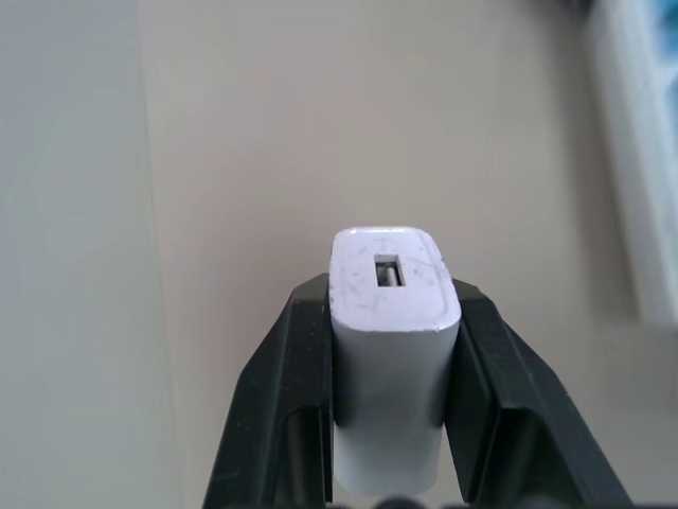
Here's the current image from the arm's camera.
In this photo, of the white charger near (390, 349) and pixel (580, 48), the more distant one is pixel (580, 48).
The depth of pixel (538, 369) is 6.3 centimeters.
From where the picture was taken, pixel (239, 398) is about 6.3 centimeters away.
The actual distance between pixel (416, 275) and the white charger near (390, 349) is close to 1.6 centimeters.
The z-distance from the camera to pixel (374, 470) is 8.4 centimeters.
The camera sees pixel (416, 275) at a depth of 7.7 centimeters.
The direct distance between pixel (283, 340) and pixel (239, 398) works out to 1.2 centimeters.
